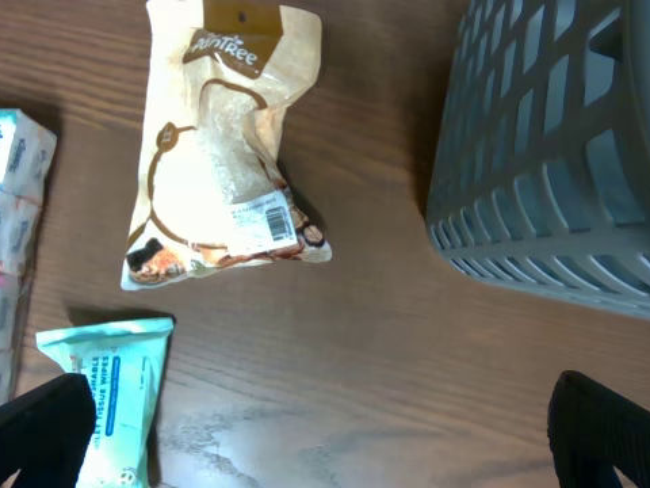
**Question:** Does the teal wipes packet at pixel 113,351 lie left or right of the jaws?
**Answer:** left

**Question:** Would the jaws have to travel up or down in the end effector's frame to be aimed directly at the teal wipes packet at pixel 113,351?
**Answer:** down

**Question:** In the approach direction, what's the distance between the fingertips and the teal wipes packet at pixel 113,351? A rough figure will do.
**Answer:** 162 millimetres

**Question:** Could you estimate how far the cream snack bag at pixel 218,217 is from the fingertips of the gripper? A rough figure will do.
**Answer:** 234 millimetres

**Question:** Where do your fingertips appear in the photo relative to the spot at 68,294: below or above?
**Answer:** below

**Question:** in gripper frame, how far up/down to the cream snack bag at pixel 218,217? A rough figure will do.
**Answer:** 49 millimetres down

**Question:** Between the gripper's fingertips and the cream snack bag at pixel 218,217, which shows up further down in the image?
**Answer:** the gripper's fingertips

